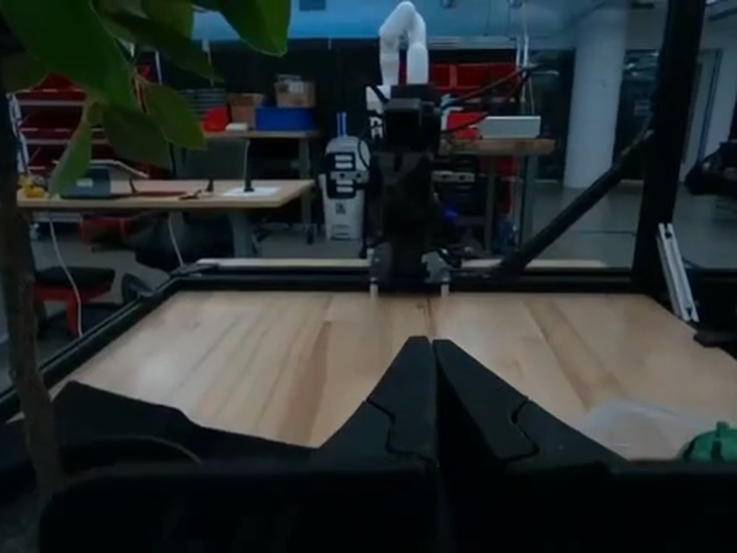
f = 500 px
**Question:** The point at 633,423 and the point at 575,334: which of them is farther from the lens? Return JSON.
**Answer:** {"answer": "point at 575,334"}

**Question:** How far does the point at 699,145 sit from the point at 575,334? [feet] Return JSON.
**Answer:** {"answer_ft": 17.6}

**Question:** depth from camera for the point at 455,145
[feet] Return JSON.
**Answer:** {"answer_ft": 8.6}

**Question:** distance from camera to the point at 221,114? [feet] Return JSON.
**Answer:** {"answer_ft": 13.3}

